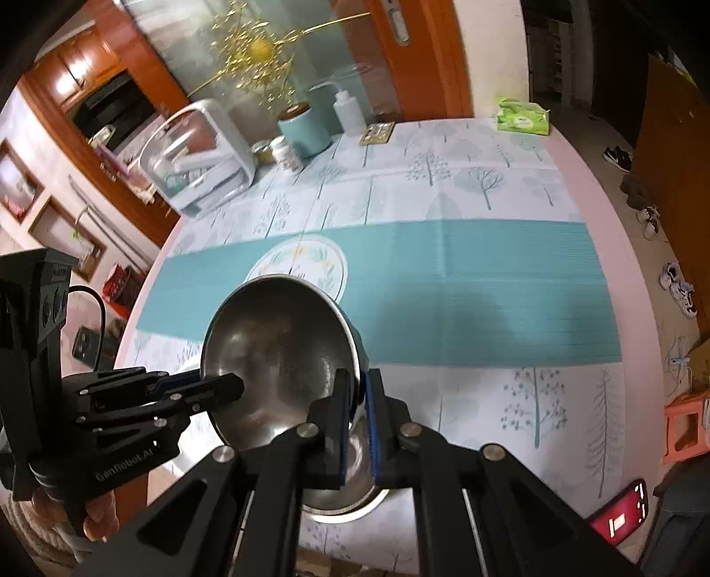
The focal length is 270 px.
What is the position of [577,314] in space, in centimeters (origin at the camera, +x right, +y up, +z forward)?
(28.3, -1.0, 26.2)

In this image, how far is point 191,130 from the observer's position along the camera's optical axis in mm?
495

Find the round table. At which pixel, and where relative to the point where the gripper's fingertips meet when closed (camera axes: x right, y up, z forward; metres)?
[488,284], offset (0.171, 0.065, 0.195)

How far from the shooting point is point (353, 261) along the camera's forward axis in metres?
0.41

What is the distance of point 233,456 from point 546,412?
1.004ft

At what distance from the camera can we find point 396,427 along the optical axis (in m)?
0.08

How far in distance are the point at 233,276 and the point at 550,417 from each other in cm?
55.6

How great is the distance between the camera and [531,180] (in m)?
0.38

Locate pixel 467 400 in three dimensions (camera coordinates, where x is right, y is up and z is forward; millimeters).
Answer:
(123, -104, 270)

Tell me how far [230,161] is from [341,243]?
40.2 cm

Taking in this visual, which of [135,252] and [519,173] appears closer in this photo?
[519,173]

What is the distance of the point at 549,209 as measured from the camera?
1.119ft

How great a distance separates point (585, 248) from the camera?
292 millimetres

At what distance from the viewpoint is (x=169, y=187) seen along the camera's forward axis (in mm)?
547

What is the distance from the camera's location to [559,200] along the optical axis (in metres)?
0.34

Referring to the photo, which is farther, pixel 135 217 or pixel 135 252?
pixel 135 252

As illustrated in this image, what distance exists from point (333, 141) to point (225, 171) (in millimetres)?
295
